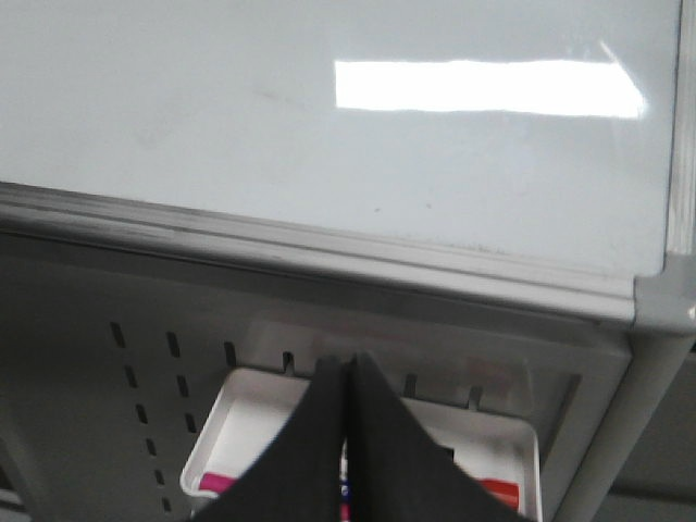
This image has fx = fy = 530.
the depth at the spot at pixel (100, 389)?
17.1 in

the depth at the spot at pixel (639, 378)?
11.8 in

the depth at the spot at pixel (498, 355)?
12.8 in

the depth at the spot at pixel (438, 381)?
14.1 in

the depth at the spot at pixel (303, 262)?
9.7 in

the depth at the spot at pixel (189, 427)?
17.5 in

